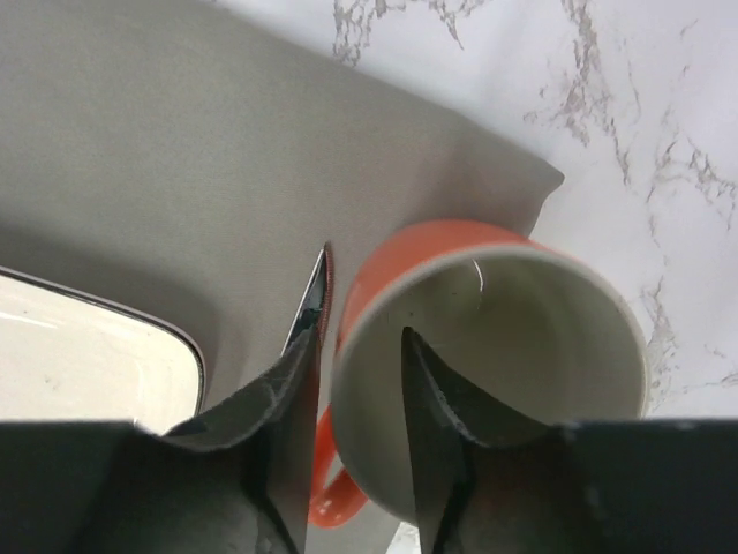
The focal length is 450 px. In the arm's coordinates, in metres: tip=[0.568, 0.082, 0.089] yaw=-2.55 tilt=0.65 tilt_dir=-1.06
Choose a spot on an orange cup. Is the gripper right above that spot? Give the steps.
Orange cup: pixel (488, 294)
Going straight down, the gripper lands at: (354, 297)
Error right in the image ≈ 0.058 m
Error up in the image ≈ 0.003 m
Image right, in the arm's axes = (cos(yaw), sin(yaw)) = (cos(-2.55), sin(-2.55)) = (-0.830, -0.558)
Image up, in the arm's axes = (-sin(yaw), cos(yaw)) = (0.558, -0.830)
Move = error right · image right + error up · image up = 0.058 · (-0.830, -0.558) + 0.003 · (0.558, -0.830) = (-0.046, -0.035) m
New position = tip + move = (0.568, 0.082) + (-0.046, -0.035) = (0.522, 0.047) m
Length of the move = √((-0.046)² + (-0.035)²) = 0.058 m
Lined up (within 0.02 m)? 0.058 ≥ 0.02, so no
